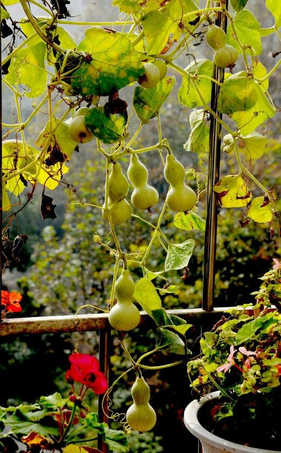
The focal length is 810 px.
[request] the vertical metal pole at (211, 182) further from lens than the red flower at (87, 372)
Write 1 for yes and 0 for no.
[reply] 1
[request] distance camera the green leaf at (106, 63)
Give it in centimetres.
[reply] About 123.2 cm.
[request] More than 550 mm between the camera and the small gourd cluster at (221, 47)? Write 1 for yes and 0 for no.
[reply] 1
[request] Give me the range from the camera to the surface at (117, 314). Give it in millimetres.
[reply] About 1274 mm.
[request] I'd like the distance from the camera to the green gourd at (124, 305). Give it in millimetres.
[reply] About 1282 mm.
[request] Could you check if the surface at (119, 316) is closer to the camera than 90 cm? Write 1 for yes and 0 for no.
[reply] 0
